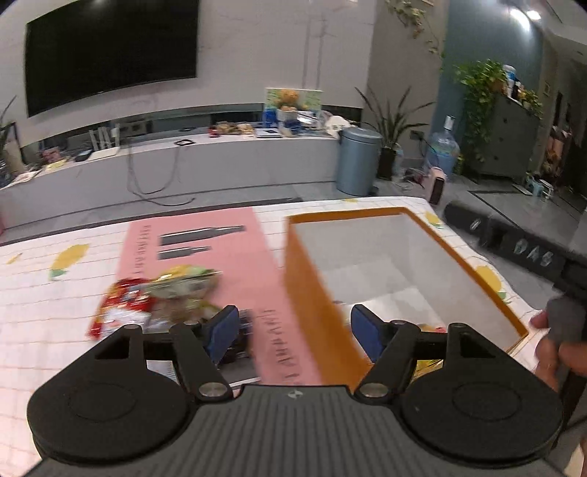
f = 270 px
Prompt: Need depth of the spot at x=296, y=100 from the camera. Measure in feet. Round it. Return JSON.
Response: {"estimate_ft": 5}

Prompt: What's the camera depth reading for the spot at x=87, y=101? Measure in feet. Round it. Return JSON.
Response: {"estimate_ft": 4}

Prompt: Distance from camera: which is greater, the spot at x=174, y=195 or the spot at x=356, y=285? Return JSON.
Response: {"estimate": "spot at x=174, y=195"}

